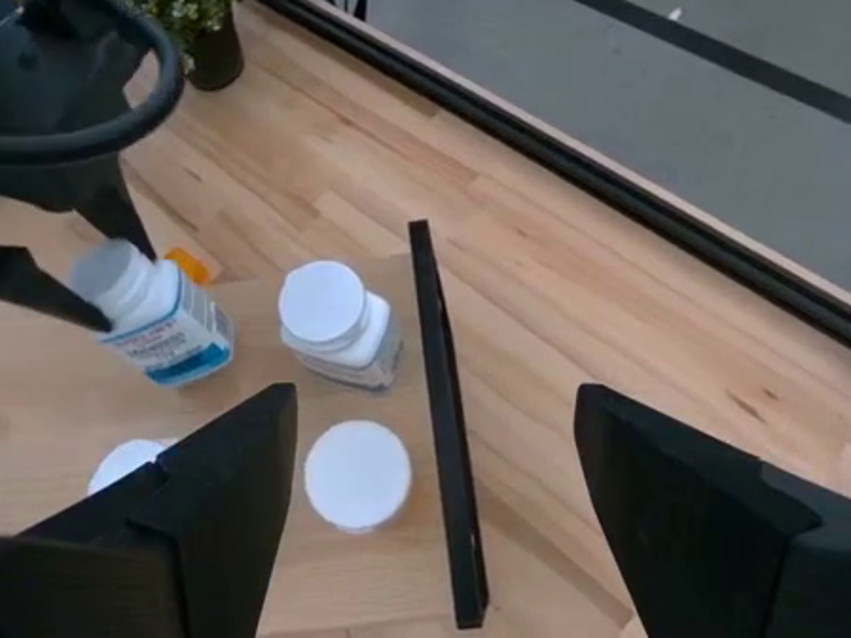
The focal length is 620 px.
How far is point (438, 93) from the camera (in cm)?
58.9
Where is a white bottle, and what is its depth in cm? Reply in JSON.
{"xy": [173, 332], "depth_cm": 30.7}
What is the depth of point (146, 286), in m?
0.29
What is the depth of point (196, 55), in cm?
59.4
